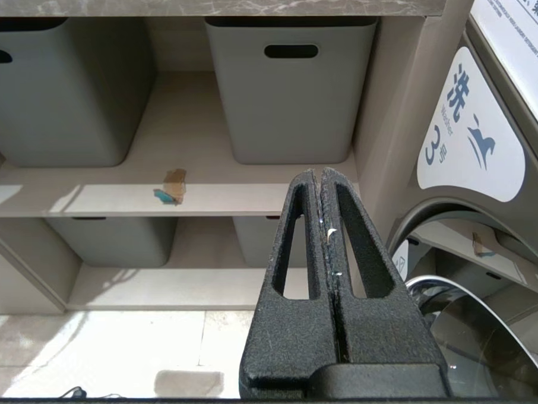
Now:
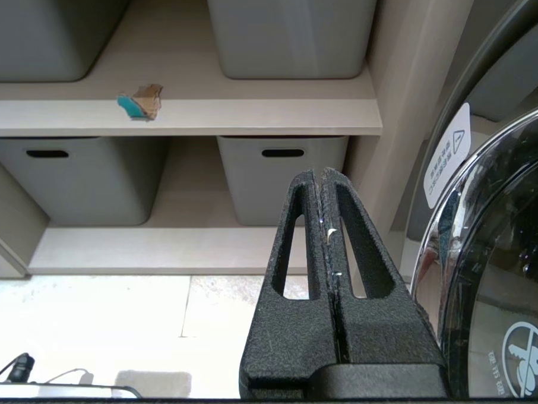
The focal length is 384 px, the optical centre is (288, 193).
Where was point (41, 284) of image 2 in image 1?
[77, 318]
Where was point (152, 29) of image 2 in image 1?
[174, 112]
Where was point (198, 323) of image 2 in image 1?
[212, 353]
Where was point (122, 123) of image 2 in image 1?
[156, 206]
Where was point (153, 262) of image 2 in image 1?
[173, 300]
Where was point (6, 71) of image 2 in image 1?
[61, 161]
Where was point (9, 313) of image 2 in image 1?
[52, 345]
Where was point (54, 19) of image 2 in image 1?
[103, 127]
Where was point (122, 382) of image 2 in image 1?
hidden
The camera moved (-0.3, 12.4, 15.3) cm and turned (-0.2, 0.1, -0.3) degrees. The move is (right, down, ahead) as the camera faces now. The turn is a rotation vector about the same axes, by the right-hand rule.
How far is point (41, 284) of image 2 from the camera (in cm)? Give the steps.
In image 1: (77, 318)
Lens distortion: small
Corrected for the turn = (77, 318) rotated by (0.2, -0.1, 0.3) degrees = (76, 316)
Disparity in x = 76 - 41 = 35 px
Pixels from centre = 76 - 288 = -212 px
Depth = (focal length · move right - pixels from centre · move ahead) / disparity = (384 · (-0.3) - (-212) · 15.3) / 35 = (-115.2 - (-3243.6)) / 35 = 3128.4 / 35 = 89.4 cm
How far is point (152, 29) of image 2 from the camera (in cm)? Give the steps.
In image 1: (174, 112)
Lens distortion: small
Corrected for the turn = (174, 112) rotated by (0.2, -0.1, 0.3) degrees = (174, 110)
Disparity in y = 110 - 29 = 81 px
Pixels from centre = 110 - 193 = -83 px
Depth = (focal length · move down - pixels from centre · move ahead) / disparity = (384 · 12.4 - (-83) · 15.3) / 81 = (4761.6 - (-1269.9)) / 81 = 6031.5 / 81 = 74.5 cm
